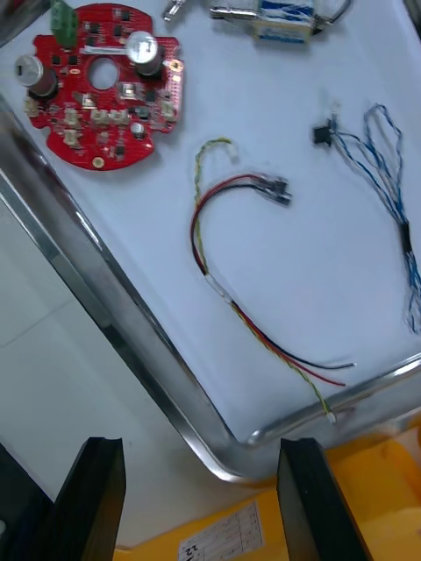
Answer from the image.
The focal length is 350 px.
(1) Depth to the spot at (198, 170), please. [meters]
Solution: 0.209 m
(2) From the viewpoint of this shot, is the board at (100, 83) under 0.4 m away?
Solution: yes
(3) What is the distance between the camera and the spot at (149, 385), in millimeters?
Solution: 219 mm
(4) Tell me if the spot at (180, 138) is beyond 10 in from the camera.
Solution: no
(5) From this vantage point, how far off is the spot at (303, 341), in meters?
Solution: 0.232 m
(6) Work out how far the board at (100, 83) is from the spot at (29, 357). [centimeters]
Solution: 19.8 cm
